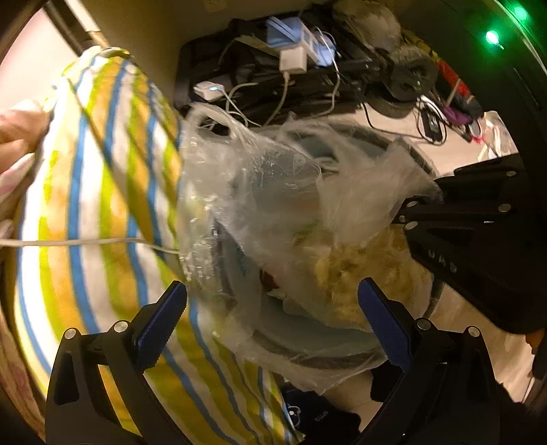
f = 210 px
farther one between point (199,317) and point (256,103): point (256,103)
point (247,348) camera range: 0.16m
point (221,176) range from camera: 0.19m
point (177,354)-point (117,305) closer to camera: point (117,305)
depth to point (175,379): 0.13m
